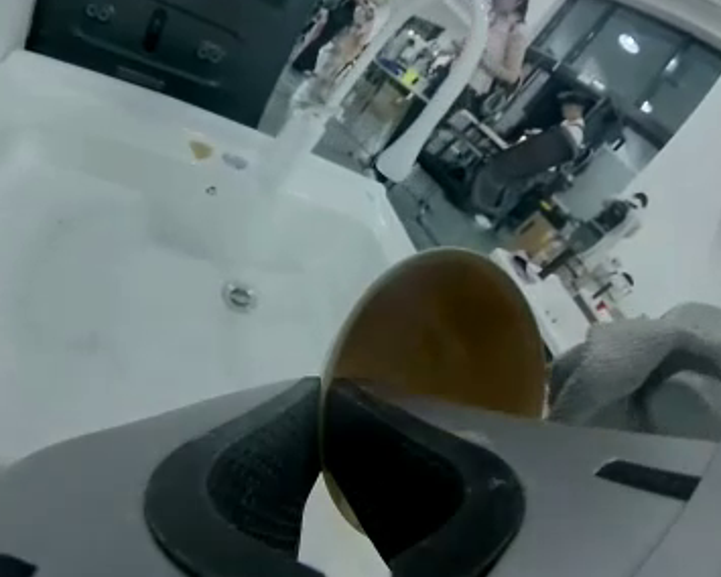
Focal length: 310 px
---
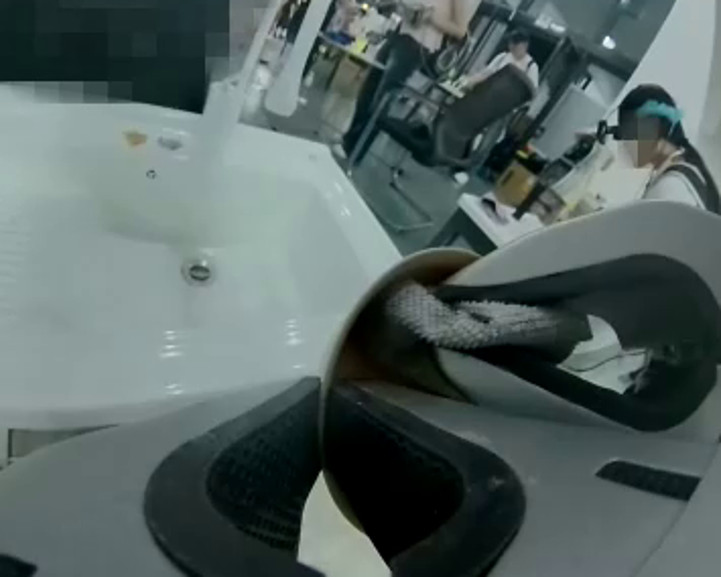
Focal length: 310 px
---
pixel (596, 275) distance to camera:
3 inches.
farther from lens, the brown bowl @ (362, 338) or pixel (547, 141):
Pixel (547, 141).
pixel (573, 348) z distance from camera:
4 inches.
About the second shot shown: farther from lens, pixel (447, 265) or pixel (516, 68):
Pixel (516, 68).
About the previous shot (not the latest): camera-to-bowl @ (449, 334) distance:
6 inches.
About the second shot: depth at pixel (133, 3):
13 inches.
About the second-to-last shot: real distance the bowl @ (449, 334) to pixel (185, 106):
19 inches.
